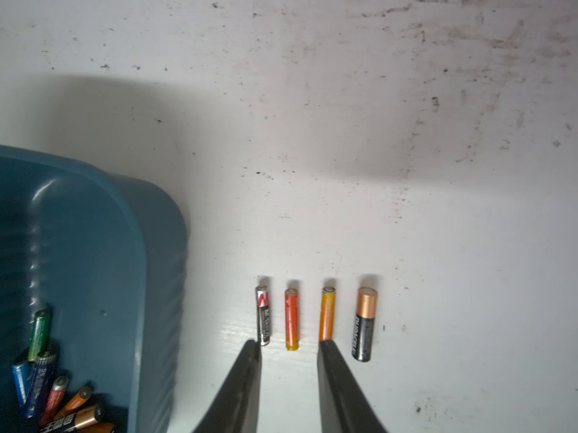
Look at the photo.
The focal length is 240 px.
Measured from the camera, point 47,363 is 8.0 in away.
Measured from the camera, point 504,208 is 6.7 in away.
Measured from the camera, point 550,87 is 6.3 in away.
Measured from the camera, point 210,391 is 8.1 in away.
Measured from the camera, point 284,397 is 7.8 in away.
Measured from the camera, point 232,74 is 6.9 in away.
